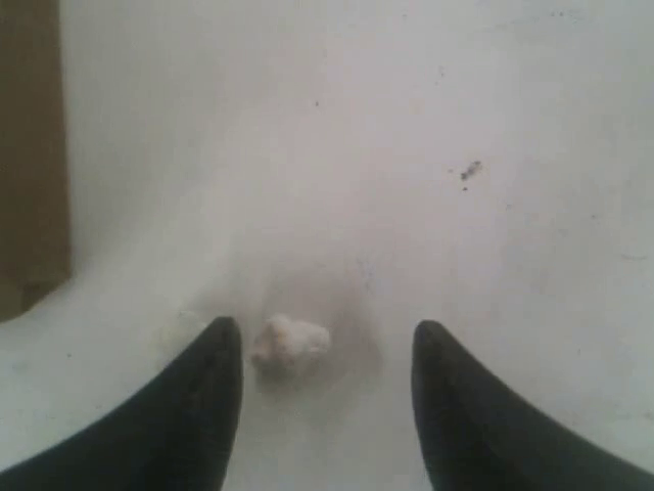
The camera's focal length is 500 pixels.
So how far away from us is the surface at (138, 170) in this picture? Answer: Estimated at 142 mm.
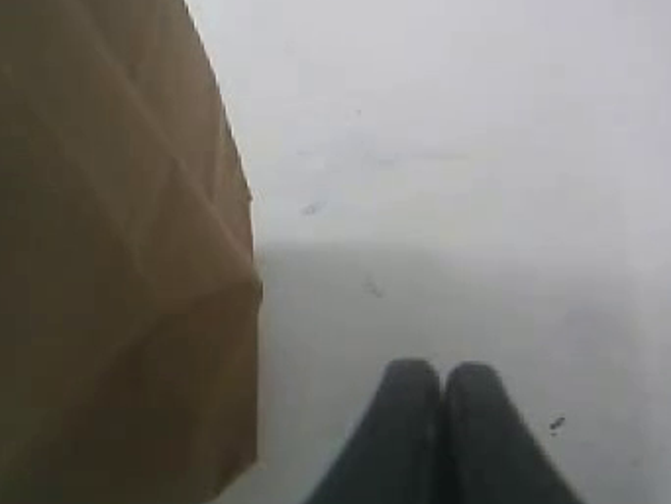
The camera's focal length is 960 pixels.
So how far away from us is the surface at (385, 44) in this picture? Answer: Estimated at 628 mm.
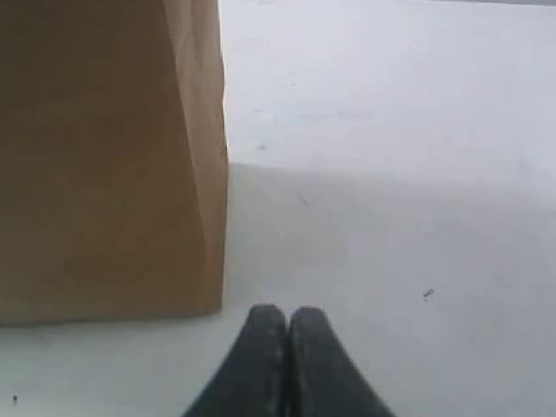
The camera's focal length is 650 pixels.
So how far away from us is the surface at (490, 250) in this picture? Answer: Estimated at 386 mm.
